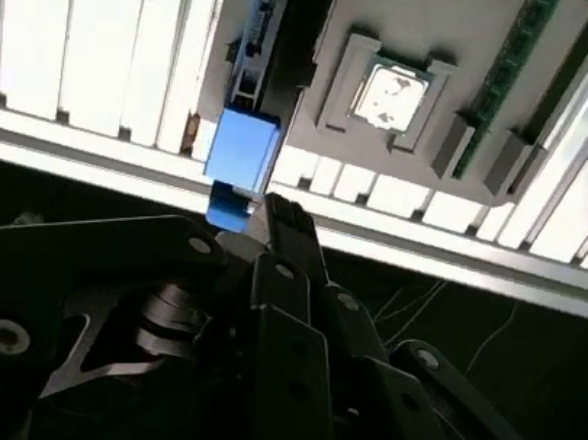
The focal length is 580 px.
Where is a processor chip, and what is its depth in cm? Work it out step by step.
Pixel: (391, 93)
Edge pixels: (375, 126), (404, 68)
Apparent span = √((404 - 375)² + (126 - 68)²) = 65 px
Physical span ≈ 3.5 cm
Distance from the camera = focal length × physical span / apparent span = 580 × 3.5 / 65 = 31.2 cm
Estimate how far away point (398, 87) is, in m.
0.323
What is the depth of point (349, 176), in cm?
37.3
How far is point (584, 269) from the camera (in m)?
0.402
